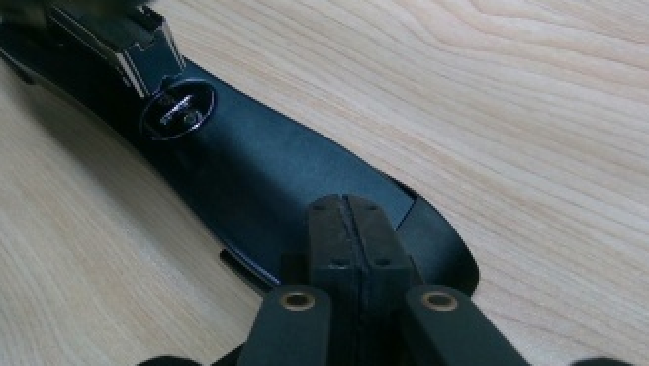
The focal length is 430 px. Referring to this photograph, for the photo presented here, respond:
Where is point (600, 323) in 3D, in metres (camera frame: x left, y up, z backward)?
(-0.073, -0.037, -0.115)

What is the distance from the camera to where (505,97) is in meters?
0.16

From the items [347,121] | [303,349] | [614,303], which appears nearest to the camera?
[303,349]

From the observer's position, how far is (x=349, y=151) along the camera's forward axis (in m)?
0.14

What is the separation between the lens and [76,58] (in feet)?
0.53

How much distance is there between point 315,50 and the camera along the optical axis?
18.1 cm

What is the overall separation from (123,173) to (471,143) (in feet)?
0.41

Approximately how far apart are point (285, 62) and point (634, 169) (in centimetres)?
12.8

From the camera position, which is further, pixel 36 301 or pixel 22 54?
pixel 22 54

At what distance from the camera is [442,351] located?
0.05 m

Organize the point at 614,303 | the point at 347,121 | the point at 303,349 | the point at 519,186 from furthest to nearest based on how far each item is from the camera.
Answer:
1. the point at 347,121
2. the point at 519,186
3. the point at 614,303
4. the point at 303,349

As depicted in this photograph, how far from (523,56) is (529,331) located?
0.11 metres

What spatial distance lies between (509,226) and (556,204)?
1.7 centimetres

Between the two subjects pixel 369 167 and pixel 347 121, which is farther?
pixel 347 121

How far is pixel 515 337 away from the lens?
0.374 ft

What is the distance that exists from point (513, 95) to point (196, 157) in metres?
0.11

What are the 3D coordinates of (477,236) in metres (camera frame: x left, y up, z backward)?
(-0.046, -0.016, -0.131)

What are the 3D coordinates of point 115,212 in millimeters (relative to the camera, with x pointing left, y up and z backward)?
(72, -10, -144)

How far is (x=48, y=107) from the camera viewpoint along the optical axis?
17.5 centimetres

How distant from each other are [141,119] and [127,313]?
6.5cm

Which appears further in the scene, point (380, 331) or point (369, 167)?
point (369, 167)

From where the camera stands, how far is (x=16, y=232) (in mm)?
143

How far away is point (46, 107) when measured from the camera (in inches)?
6.88
